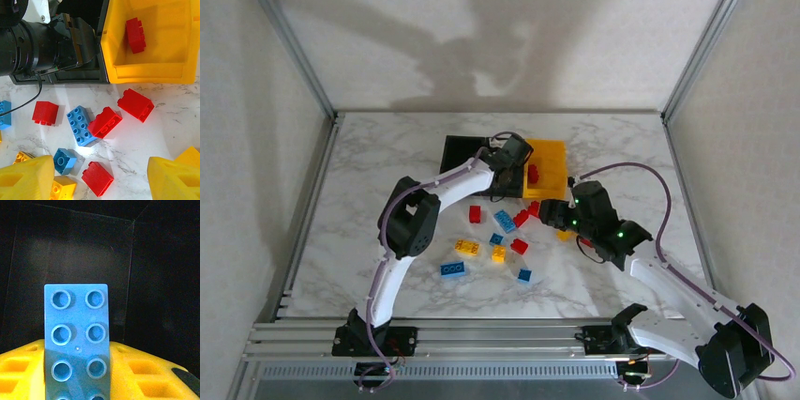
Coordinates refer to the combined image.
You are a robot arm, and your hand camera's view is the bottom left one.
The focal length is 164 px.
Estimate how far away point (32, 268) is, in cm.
12.9
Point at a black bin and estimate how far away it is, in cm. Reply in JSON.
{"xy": [68, 250], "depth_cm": 13.4}
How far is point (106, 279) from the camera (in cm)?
13.5
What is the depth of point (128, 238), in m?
0.14
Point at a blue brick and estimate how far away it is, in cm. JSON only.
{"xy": [76, 325], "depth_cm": 7.8}
